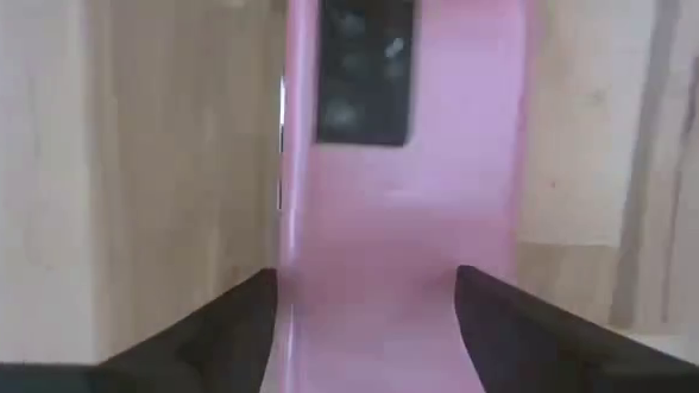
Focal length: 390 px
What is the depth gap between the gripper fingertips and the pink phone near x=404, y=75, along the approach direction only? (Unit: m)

0.012 m.

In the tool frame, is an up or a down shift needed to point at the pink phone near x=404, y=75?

Up.

